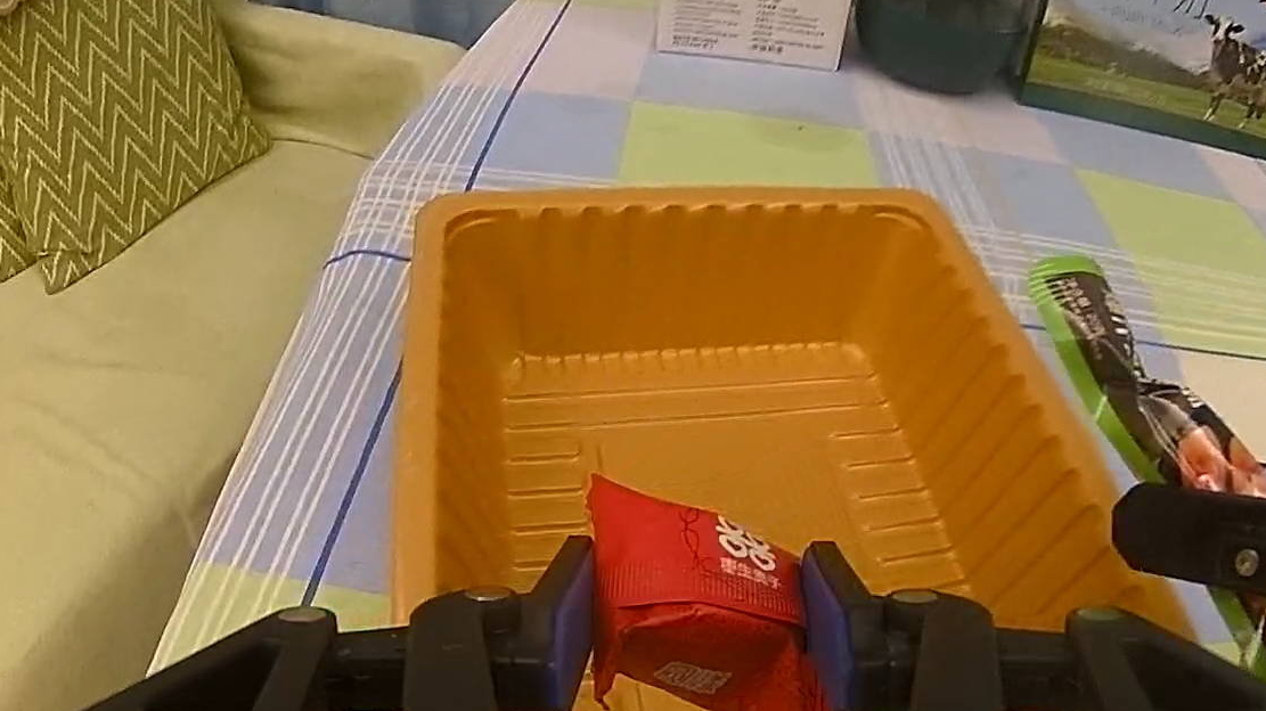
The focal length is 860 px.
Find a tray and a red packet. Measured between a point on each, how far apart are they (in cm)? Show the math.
Tray: at (793, 364), depth ≈ 36.1 cm
Red packet: at (699, 605), depth ≈ 13.4 cm
Difference across the image ≈ 5.2 cm
Depth difference = 36.1 - 13.4 = 22.7 cm
Straight-line distance = √(difference across the image² + depth difference²) = √(5.2² + 22.7²) = 23.3 cm
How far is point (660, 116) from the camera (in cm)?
50.6
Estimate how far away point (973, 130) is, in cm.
54.9
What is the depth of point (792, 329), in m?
0.36
